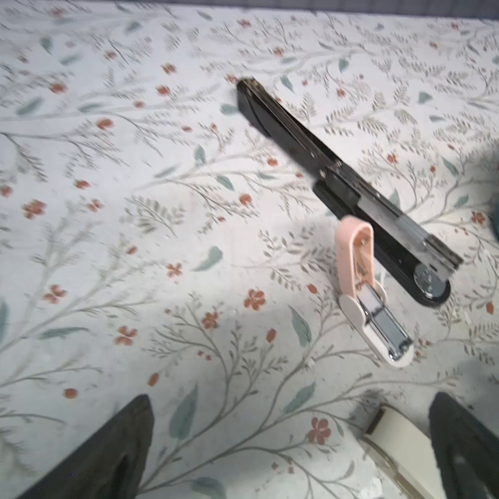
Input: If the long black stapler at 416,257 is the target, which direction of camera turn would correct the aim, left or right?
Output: right
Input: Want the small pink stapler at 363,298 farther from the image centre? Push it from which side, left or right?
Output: left
